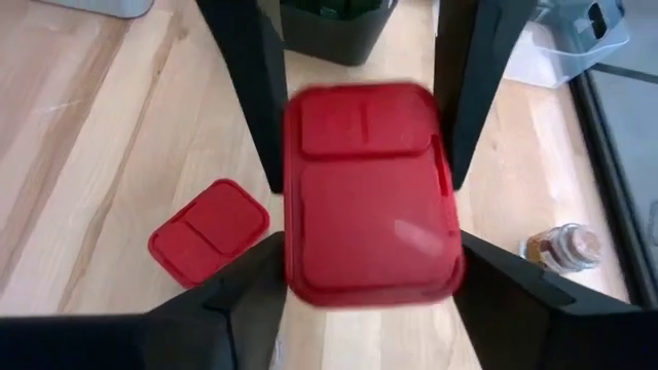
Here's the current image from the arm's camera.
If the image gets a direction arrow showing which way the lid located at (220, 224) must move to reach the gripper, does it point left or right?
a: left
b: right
b: right
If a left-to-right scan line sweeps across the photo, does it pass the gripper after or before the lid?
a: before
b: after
b: after
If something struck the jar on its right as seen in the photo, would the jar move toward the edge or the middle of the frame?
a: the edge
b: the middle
b: the middle
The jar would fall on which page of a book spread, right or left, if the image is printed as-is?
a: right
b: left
a: right
